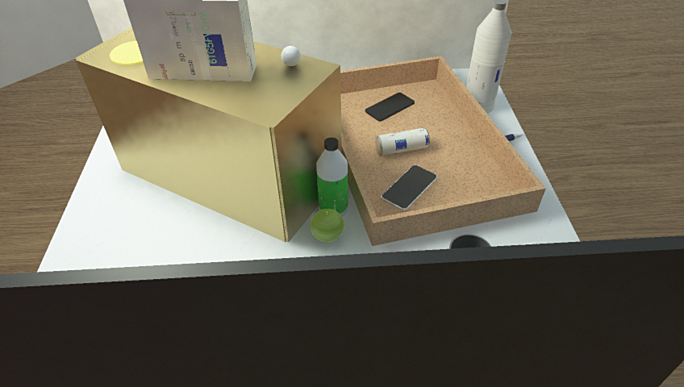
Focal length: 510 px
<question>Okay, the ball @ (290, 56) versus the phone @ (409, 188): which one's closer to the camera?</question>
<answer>The ball is in front.</answer>
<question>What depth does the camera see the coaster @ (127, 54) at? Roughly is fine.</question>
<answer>Estimated at 108 cm.</answer>
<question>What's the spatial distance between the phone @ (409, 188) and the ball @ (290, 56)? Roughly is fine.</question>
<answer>My estimate is 43 cm.</answer>
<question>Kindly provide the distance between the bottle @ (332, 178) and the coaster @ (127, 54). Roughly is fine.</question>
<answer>Somewhere around 51 cm.</answer>
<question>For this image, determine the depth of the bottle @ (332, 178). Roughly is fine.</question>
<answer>Roughly 108 cm from the viewpoint.</answer>
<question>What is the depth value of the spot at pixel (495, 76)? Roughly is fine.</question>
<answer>It's roughly 137 cm from the lens.</answer>
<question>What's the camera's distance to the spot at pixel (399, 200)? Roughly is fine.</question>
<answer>The depth is 119 cm.</answer>
